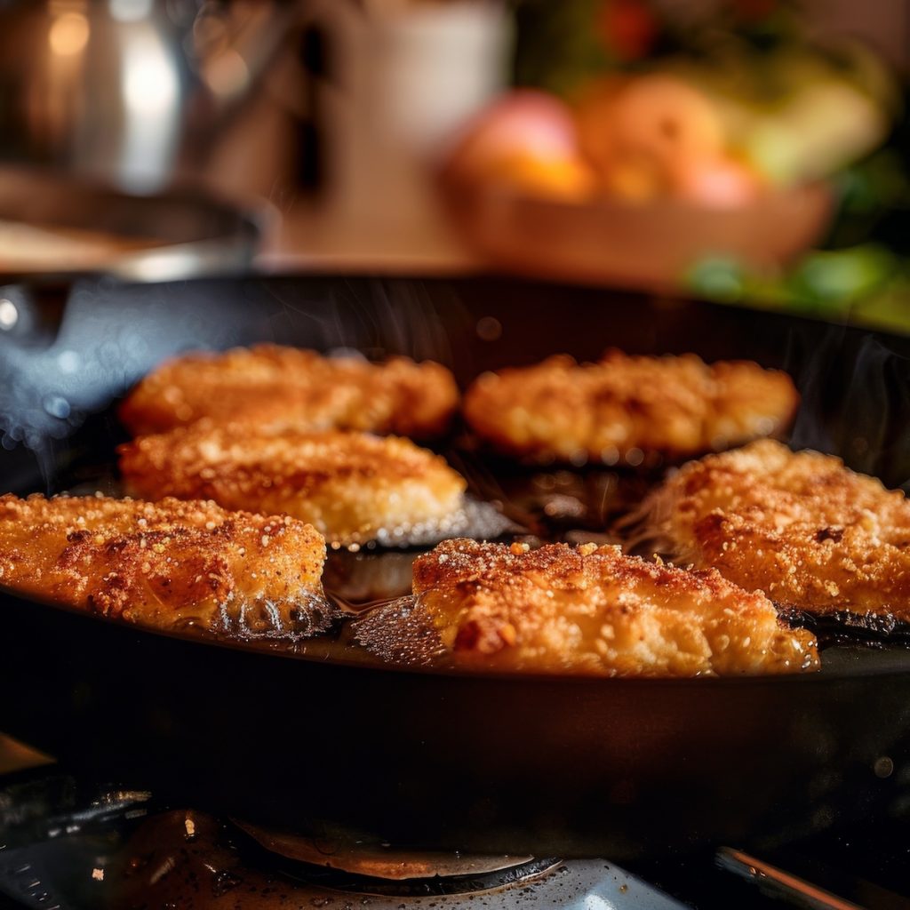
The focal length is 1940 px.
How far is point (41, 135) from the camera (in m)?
1.306
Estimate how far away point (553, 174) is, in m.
1.414
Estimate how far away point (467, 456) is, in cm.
94.0
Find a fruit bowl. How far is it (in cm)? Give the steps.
Pixel: (634, 232)
Edge pixels: (461, 232), (822, 232)
Size in the image = 822 − 461 = 361 px
True size ≈ 25.0 cm
Distance from the camera = focal length × true size / size in the image = 1940 × 25.0 / 361 = 134.3 cm
